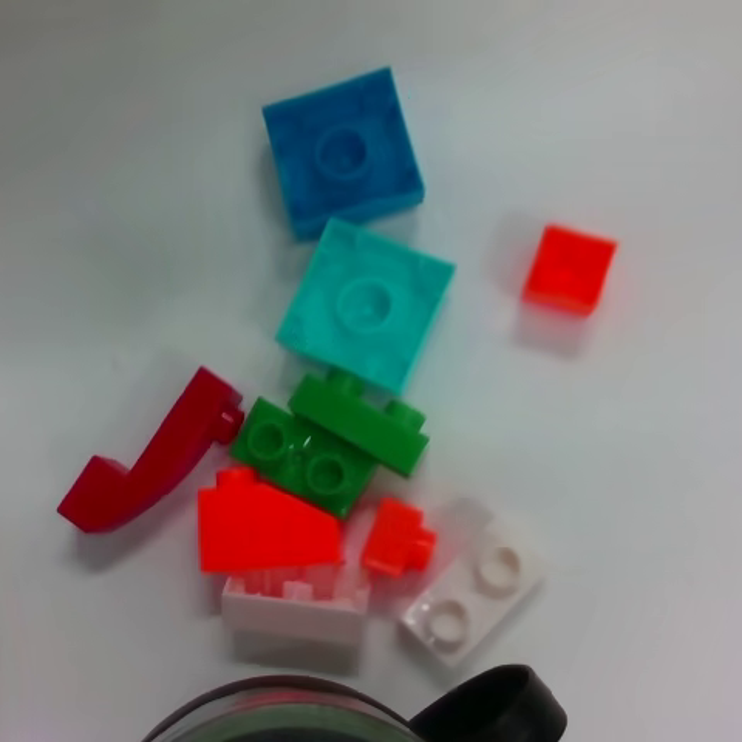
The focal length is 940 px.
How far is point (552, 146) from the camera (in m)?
0.224
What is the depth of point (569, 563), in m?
0.210
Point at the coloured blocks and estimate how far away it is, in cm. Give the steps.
Location: (345, 408)
Edge pixels: (300, 383), (423, 451)
Apparent span = sqrt((423 - 300)^2 + (451 - 383)^2) = 141 px
Physical span: about 3.1 cm
Depth = focal length * physical span / apparent span = 940 * 3.1 / 141 = 20.7 cm
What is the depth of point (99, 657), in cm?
22.5
